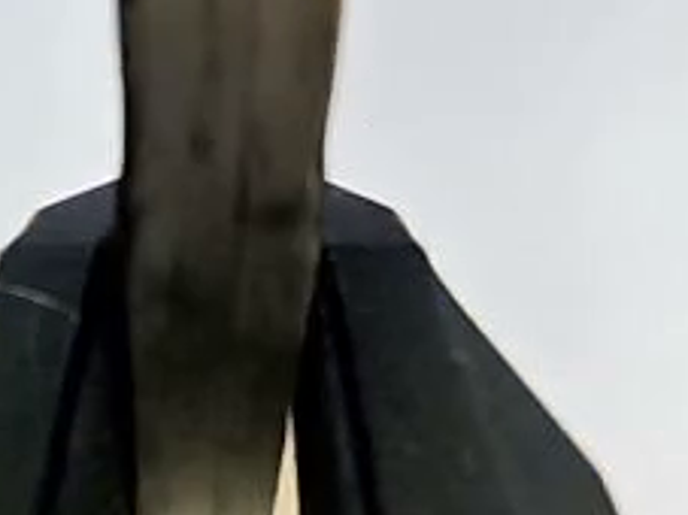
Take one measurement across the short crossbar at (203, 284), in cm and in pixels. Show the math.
Real span ≈ 1.4 cm
Edge pixels: (125, 284), (313, 284)
Apparent span = 313 - 125 = 188 px
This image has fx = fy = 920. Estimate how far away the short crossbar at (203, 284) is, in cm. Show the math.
Distance from the camera = focal length * real span / apparent span = 920 * 1.4 / 188 = 6.9 cm
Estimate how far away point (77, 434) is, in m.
0.062
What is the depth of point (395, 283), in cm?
7.3
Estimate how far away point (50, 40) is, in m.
0.306
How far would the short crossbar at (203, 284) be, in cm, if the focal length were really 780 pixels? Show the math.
Distance from the camera = focal length * real span / apparent span = 780 * 1.4 / 188 = 5.8 cm
